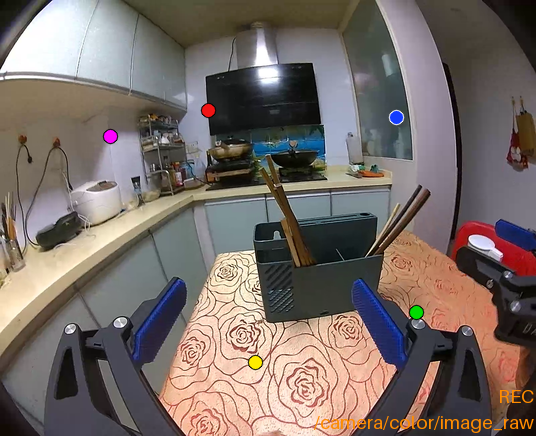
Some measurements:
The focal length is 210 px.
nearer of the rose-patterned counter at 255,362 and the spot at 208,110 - The rose-patterned counter at 255,362
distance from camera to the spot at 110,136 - 865 mm
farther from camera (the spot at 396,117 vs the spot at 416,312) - The spot at 396,117
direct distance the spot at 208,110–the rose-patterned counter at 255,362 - 1608 mm
